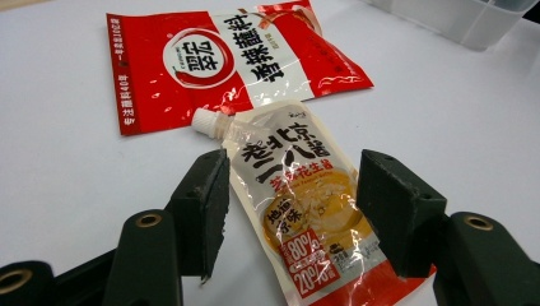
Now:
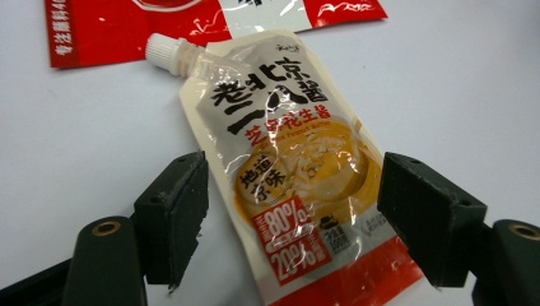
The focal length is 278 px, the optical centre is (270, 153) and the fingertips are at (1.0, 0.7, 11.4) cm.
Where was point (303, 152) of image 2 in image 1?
[314, 195]
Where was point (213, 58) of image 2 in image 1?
[241, 124]
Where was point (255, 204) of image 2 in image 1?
[280, 236]
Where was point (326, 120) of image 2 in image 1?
[330, 170]
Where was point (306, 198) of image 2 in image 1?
[318, 230]
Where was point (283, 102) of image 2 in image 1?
[297, 158]
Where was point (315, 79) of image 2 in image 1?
[319, 139]
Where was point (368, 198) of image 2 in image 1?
[365, 229]
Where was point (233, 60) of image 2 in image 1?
[256, 125]
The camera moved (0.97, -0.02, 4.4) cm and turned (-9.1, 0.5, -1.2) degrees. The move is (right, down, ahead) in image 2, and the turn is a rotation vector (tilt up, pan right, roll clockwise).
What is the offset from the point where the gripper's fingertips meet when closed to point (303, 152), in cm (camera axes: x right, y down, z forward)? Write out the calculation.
Match in image 1: (314, 195)
Lens distortion: small
Without the rotation = (314, 195) rotated by (9.1, -0.5, 1.2) degrees = (311, 151)
Disparity in x = 311 - 303 = 8 px, too small to triangulate
Estimated depth ≈ 12.7 cm
Right of the camera = (x - centre x) × depth / focal length = (303 - 270) × 12.7 / 278 = 1.5 cm
Down from the camera = (y - centre y) × depth / focal length = (152 - 153) × 12.7 / 278 = 0.0 cm
Offset = (right, down, depth) - fingertips = (1.5, 0.0, 12.7) - (1.0, 0.7, 11.4) = (0.5, -0.7, 1.3) cm
Between the fingers? no
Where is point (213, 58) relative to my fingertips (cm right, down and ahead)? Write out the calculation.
Match in image 1: (241, 124)
Lens distortion: small
Without the rotation = (241, 124) rotated by (9.1, -0.5, 1.2) degrees = (239, 78)
Disparity in x = 239 - 213 = 26 px
Pixels from centre = 239 - 270 = -31 px
Depth = (focal length × move right - pixels from centre × move ahead) / disparity = (278 × 0.97 - (-31) × 4.4) / 26 = (269.66 - (-136.4)) / 26 = 406.06 / 26 = 15.6 cm
Right of the camera = (x - centre x) × depth / focal length = (213 - 270) × 15.6 / 278 = -3.2 cm
Down from the camera = (y - centre y) × depth / focal length = (58 - 153) × 15.6 / 278 = -5.3 cm
Offset = (right, down, depth) - fingertips = (-3.2, -5.3, 15.6) - (1.0, 0.7, 11.4) = (-4.2, -6.0, 4.2) cm
Between the fingers? no
